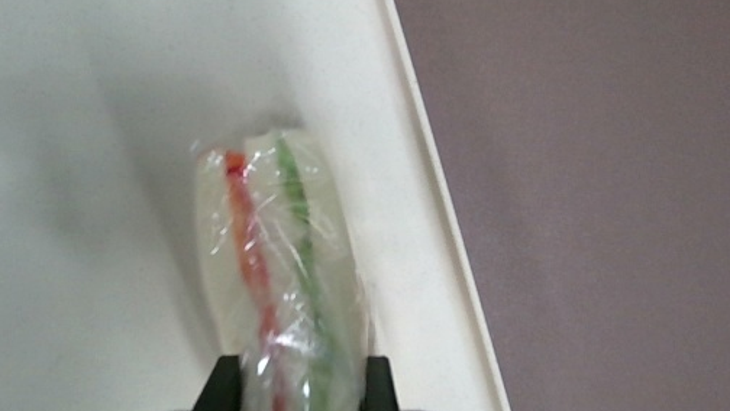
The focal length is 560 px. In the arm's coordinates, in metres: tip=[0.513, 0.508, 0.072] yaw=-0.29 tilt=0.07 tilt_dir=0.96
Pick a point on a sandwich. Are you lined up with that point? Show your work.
Sandwich: pixel (281, 293)
Spot straight below the gripper: (307, 381)
Gap right in the picture ~ -0.007 m
Gap up in the picture ~ 0.025 m
Picture right, in the arm's axes = (cos(yaw), sin(yaw)) = (cos(-0.29), sin(-0.29)) = (0.958, -0.286)
Picture up, in the arm's axes = (-sin(yaw), cos(yaw)) = (0.286, 0.958)
Move = gap right * picture right + gap up * picture up = -0.007 * (0.958, -0.286) + 0.025 * (0.286, 0.958) = (0.000, 0.026) m
Target = tip + move = (0.513, 0.508) + (0.000, 0.026) = (0.513, 0.534) m
Distance to move = sqrt(0.000**2 + 0.026**2) = 0.026 m
Lined up (within 0.02 m)? 0.026 >= 0.02, so no
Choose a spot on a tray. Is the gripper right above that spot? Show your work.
Tray: pixel (48, 103)
Spot straight below the gripper: (307, 381)
Gap right in the picture ~ -0.106 m
Gap up in the picture ~ 0.085 m
Picture right, in the arm's axes = (cos(yaw), sin(yaw)) = (cos(-0.29), sin(-0.29)) = (0.958, -0.286)
Picture up, in the arm's axes = (-sin(yaw), cos(yaw)) = (0.286, 0.958)
Move = gap right * picture right + gap up * picture up = -0.106 * (0.958, -0.286) + 0.085 * (0.286, 0.958) = (-0.077, 0.112) m
Target = tip + move = (0.513, 0.508) + (-0.077, 0.112) = (0.436, 0.620) m
Distance to move = sqrt((-0.077)**2 + 0.112**2) = 0.136 m
Lined up (within 0.02 m)? 0.136 >= 0.02, so no
